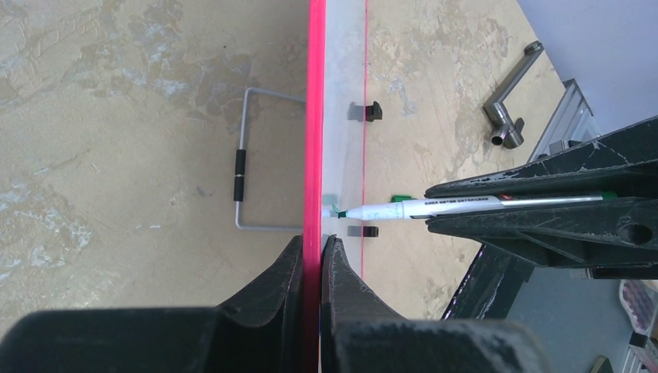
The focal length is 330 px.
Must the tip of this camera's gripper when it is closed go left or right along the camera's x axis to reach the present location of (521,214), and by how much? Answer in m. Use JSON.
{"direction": "right", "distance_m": 0.091}

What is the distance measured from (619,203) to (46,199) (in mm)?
388

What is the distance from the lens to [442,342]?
0.03 m

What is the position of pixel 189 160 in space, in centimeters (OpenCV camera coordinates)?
(-14.6, -2.9, 33.4)

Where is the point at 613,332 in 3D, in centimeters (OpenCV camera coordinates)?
(59.6, 30.6, 70.4)

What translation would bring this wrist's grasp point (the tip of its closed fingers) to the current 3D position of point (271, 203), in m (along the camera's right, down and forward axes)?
(-0.062, -0.009, 0.224)

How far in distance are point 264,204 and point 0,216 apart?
0.22 meters

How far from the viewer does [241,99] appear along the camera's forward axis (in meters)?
0.36

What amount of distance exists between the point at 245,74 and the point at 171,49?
0.07 metres

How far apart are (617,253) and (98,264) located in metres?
0.37

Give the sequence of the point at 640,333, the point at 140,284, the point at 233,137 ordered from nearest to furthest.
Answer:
1. the point at 140,284
2. the point at 233,137
3. the point at 640,333

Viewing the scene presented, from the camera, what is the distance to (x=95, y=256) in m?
0.29

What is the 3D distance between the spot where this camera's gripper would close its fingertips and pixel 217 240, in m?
0.23

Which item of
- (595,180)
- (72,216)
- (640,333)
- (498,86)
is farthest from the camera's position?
(640,333)

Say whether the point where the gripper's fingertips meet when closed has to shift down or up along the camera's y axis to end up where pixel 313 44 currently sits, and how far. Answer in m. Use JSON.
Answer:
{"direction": "up", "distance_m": 0.075}

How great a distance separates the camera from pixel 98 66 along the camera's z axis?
0.30 metres

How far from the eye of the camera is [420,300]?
472 mm

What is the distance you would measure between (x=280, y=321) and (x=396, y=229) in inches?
15.85

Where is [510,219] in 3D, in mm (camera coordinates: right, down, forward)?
(79, 13, 148)

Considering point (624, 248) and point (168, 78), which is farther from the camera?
point (168, 78)

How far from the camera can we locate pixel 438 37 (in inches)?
20.06

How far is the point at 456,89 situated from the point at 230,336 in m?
0.55

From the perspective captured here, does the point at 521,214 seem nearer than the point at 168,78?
Yes

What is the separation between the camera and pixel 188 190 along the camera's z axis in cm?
33.3

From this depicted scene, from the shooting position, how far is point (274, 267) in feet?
0.34

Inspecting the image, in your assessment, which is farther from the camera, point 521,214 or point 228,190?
point 228,190

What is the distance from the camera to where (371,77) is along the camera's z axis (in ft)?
1.46
